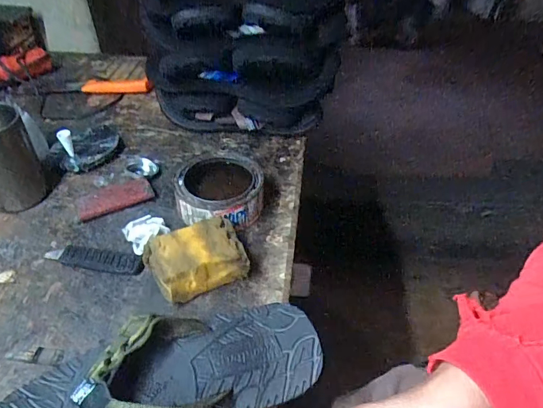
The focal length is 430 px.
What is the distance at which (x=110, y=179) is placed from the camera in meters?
0.57

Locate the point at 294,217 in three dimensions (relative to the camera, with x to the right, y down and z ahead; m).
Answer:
(0.027, 0.017, 0.511)

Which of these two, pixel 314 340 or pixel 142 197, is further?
pixel 142 197

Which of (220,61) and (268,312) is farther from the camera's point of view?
(220,61)

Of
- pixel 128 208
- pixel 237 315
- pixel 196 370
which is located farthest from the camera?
pixel 128 208

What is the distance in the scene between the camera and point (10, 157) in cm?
47.3

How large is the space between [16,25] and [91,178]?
44.2cm

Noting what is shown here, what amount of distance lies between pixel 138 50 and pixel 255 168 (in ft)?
1.59

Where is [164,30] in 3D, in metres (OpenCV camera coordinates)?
(-0.143, -0.229, 0.565)

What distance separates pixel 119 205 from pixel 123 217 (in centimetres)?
1.9

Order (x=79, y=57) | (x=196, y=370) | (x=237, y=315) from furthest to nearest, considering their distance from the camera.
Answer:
(x=79, y=57), (x=237, y=315), (x=196, y=370)

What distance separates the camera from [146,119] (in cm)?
67.7

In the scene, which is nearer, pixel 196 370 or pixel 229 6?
pixel 196 370

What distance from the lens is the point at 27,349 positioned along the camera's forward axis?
0.38 meters

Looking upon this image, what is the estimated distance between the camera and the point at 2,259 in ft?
1.49

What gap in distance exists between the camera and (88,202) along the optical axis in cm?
50.3

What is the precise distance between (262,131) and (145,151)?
17.2 cm

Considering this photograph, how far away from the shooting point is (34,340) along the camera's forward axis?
38.4 cm

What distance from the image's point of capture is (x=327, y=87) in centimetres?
61.6

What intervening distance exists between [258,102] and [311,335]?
1.160 feet

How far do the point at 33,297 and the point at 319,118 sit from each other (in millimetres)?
434

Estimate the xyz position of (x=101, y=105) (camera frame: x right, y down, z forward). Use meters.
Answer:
(-0.290, -0.167, 0.716)

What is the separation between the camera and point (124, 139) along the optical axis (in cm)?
62.6
